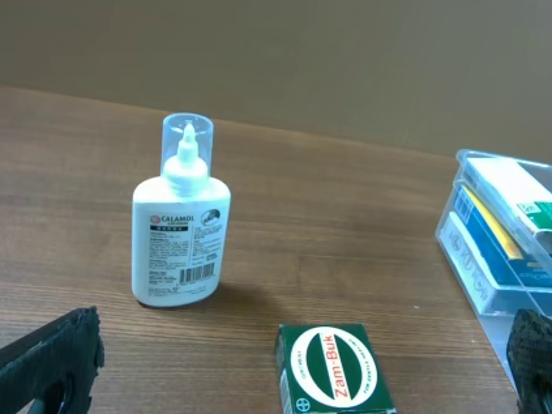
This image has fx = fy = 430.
> Let me check the distance from the green Zam-Buk box at (328, 368) to the bottle at (180, 199).
139 millimeters.
> To pick up the bottle at (180, 199), how wide is it across?
60 millimeters.
> please estimate depth for the bottle at (180, 199)
263 millimeters.
